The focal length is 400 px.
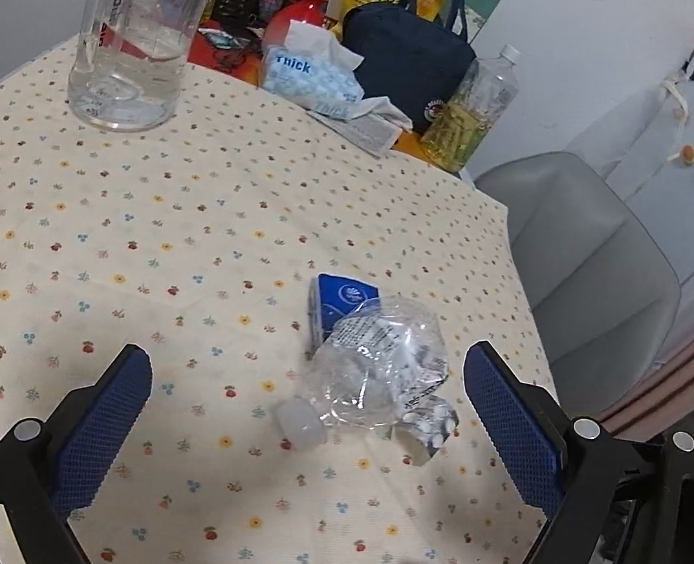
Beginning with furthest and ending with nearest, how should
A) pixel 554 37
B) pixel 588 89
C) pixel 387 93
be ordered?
1. pixel 588 89
2. pixel 554 37
3. pixel 387 93

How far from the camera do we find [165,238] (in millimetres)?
270

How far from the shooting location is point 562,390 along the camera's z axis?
0.604m

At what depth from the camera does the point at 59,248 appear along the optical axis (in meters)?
0.216

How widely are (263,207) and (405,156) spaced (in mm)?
280

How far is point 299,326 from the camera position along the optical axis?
11.17 inches

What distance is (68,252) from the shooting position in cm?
21.9

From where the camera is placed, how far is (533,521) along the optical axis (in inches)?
10.60

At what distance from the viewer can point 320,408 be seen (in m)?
0.249

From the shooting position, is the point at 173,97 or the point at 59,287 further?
the point at 173,97

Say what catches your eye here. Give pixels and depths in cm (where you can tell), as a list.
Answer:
- navy bag [407,48]: 55.2 cm
- blue packet [337,301]: 29.2 cm
- silver blister pack [427,427]: 25.2 cm
- dotted tablecloth [48,276]: 20.1 cm
- crushed clear bottle [379,366]
- tissue pack [312,74]: 47.9 cm

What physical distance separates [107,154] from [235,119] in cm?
17.3

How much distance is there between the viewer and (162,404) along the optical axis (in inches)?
7.87

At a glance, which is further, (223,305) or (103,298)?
(223,305)

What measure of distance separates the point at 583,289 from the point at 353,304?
0.545 metres

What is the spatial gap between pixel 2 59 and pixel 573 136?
70.04 inches

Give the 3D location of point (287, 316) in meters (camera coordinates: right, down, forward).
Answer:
(-0.042, 0.025, 0.285)

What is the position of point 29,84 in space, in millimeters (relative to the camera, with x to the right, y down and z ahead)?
(-330, -199, 278)
